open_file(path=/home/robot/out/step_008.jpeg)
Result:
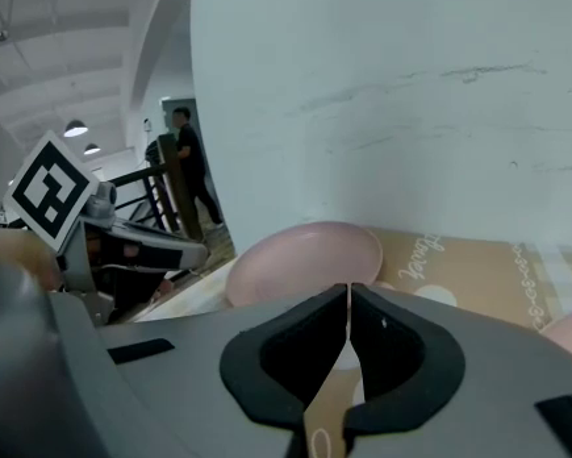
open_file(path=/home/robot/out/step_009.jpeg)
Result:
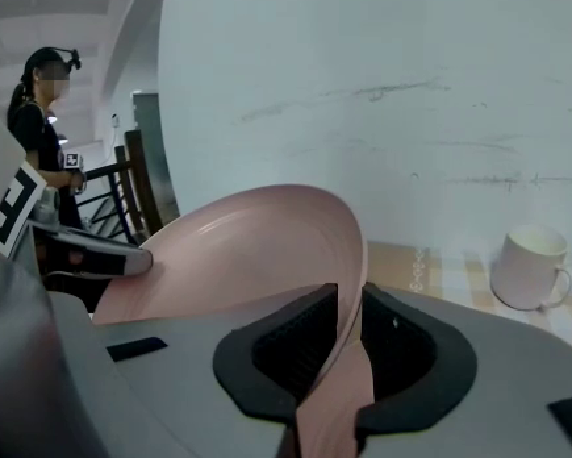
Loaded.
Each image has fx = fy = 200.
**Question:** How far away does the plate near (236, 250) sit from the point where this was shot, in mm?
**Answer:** ~216 mm

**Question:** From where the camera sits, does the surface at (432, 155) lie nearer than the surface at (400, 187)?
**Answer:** yep

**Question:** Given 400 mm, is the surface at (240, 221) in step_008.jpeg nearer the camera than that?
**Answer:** nope

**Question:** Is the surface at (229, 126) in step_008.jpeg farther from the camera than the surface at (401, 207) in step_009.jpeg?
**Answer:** yep

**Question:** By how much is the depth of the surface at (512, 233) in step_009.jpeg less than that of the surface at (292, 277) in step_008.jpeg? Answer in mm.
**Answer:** 201 mm

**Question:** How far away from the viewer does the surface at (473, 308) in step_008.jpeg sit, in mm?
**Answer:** ~166 mm

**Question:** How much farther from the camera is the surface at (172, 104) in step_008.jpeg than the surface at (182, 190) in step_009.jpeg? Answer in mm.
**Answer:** 2871 mm

